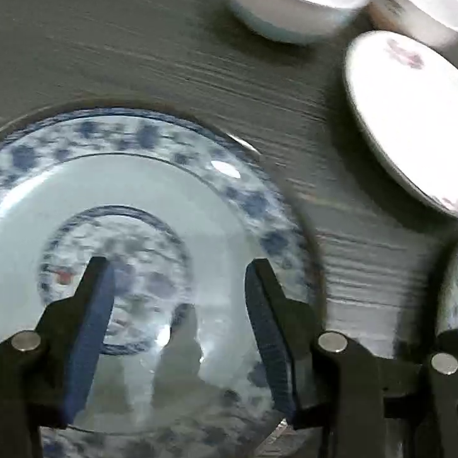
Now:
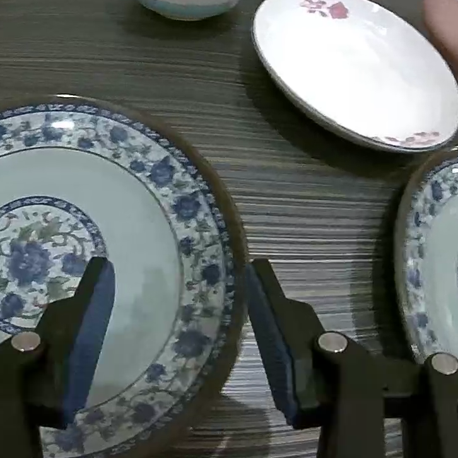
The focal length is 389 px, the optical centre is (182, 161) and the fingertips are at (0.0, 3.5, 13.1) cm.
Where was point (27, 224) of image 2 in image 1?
[111, 234]
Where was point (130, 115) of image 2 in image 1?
[230, 138]
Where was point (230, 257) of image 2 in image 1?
[312, 298]
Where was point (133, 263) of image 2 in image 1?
[218, 291]
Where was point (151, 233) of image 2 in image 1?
[237, 264]
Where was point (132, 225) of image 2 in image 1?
[220, 252]
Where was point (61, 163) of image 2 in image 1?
[153, 175]
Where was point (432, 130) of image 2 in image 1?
out of view
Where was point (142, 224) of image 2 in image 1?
[230, 253]
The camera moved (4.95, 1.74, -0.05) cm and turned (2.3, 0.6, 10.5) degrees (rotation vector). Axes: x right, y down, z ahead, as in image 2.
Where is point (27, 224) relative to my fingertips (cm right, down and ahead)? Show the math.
In image 1: (111, 234)
Lens distortion: too large to triangulate
Depth: about 18.2 cm
Right of the camera: about -7.8 cm
Down from the camera: about 3.1 cm
Offset = (right, down, depth) - fingertips = (-7.8, 3.1, 18.2) - (0.0, 3.5, 13.1) = (-7.8, -0.4, 5.1) cm
If I closed now, would that point be between the fingertips? no
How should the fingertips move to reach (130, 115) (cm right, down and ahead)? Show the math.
In image 1: (230, 138)
Lens distortion: small
With the camera's turn undone = (230, 138) rotated by (-2.3, -0.6, -10.5) degrees = (222, 146)
Disparity in x = 222 - 130 = 92 px
Pixels from centre = 222 - 182 = 40 px
Depth = (focal length * move right - pixels from centre * move ahead) / disparity = (389 * 4.95 - 40 * (-0.05)) / 92 = (1925.55 - (-2)) / 92 = 1927.55 / 92 = 21.0 cm
Right of the camera = (x - centre x) * depth / focal length = (130 - 182) * 21.0 / 389 = -2.8 cm
Down from the camera = (y - centre y) * depth / focal length = (115 - 161) * 21.0 / 389 = -2.5 cm
Offset = (right, down, depth) - fingertips = (-2.8, -2.5, 21.0) - (0.0, 3.5, 13.1) = (-2.8, -6.0, 7.9) cm
If I closed now, would that point be between the fingertips? no
